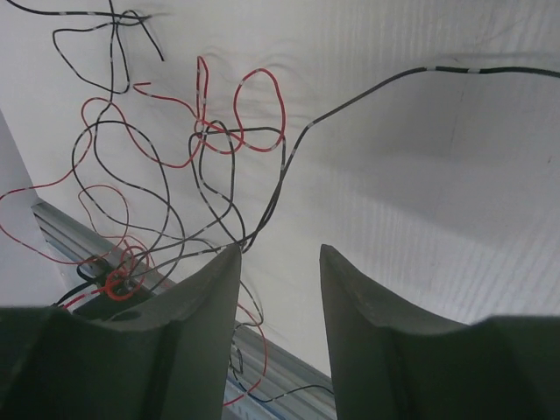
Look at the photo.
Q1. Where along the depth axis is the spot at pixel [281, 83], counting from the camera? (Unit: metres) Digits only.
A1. 0.176

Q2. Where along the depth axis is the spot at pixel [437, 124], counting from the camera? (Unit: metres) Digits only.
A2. 0.138

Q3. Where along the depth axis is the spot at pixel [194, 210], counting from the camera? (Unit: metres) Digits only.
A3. 0.275

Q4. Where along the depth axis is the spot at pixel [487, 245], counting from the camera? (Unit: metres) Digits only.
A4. 0.146

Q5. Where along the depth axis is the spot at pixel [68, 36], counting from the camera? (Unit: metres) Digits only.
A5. 0.285

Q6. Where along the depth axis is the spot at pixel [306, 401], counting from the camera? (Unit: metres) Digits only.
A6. 0.294

